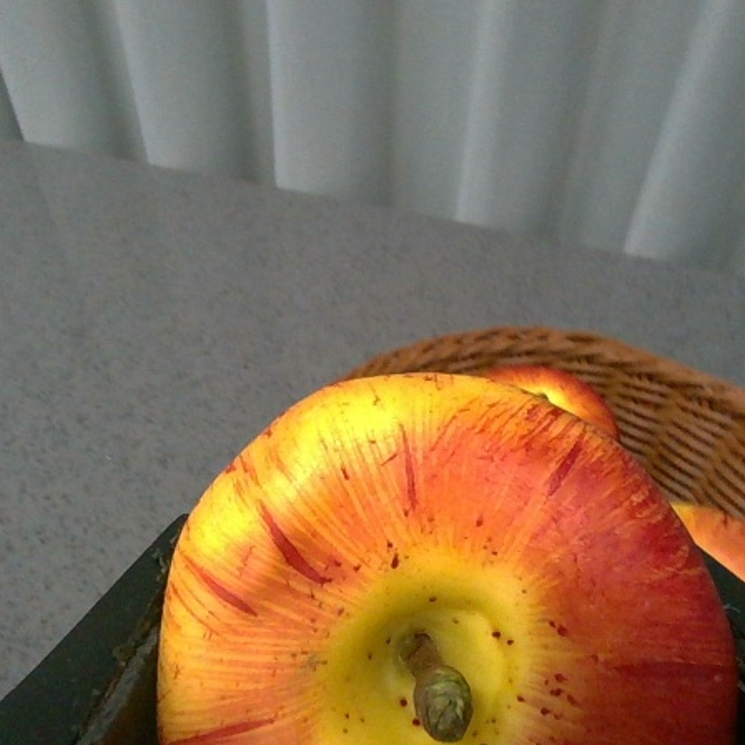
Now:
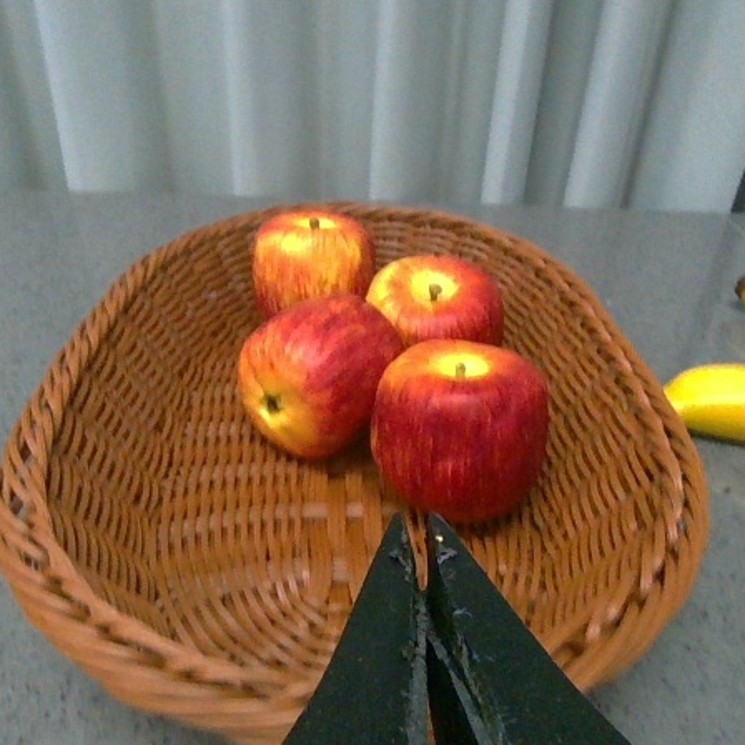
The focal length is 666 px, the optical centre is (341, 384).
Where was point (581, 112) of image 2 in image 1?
out of view
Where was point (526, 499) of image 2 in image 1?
out of view
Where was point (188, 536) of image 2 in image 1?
out of view
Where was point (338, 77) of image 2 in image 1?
[618, 90]
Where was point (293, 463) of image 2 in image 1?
out of view
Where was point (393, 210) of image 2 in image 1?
[655, 369]
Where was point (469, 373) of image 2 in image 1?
out of view
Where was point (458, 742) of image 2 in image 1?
on the gripper
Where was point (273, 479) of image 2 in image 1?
out of view
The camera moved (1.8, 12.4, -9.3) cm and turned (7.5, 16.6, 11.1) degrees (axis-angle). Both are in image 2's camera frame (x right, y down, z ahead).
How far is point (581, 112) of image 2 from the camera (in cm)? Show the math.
In image 1: out of view, so can't triangulate
Depth by eye ≈ 60.9 cm
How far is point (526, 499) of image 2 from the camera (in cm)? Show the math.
In image 1: out of view, so can't triangulate
Depth by eye ≈ 28.2 cm
